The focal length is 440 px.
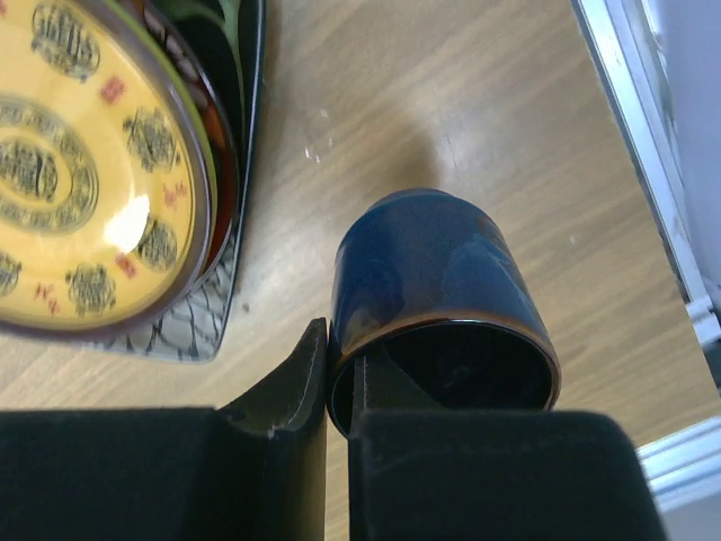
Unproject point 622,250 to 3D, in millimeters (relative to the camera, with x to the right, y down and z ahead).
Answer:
(144, -12, 243)

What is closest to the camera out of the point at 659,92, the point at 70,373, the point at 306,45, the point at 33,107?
the point at 33,107

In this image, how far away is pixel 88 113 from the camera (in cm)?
15.9

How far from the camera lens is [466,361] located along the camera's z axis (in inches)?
6.09

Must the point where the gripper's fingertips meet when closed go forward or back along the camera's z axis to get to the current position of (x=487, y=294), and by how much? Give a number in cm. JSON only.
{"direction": "back", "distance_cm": 3.4}

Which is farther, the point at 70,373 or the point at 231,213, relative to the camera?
the point at 70,373

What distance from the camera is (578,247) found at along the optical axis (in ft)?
0.79

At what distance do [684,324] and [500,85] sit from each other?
0.637 feet

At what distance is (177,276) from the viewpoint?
0.609 ft

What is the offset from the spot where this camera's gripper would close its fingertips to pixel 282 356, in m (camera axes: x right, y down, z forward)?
(-0.043, 0.031, 0.118)

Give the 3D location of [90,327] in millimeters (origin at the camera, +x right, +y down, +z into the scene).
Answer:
(-121, 24, 195)

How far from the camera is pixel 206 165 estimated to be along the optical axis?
0.527 ft

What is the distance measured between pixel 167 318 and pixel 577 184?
8.66 inches

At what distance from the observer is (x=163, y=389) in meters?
0.28

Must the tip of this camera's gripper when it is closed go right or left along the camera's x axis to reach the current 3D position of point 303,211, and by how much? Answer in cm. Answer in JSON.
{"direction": "left", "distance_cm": 2.4}

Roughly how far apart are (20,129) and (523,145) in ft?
0.69

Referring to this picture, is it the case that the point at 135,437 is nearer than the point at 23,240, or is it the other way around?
the point at 135,437

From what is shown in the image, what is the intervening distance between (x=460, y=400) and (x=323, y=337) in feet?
0.18

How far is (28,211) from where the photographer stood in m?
0.18

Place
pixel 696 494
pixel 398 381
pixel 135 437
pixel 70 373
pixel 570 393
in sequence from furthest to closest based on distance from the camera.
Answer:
pixel 696 494 → pixel 570 393 → pixel 70 373 → pixel 398 381 → pixel 135 437

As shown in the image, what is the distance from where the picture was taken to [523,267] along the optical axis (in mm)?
245

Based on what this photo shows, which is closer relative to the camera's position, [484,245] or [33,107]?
[484,245]

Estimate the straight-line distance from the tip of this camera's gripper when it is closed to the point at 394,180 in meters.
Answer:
0.10

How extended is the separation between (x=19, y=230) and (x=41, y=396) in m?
0.14

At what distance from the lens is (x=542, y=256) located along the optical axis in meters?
0.24

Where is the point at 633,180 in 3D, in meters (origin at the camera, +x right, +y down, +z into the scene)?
(0.137, -0.047, 0.223)
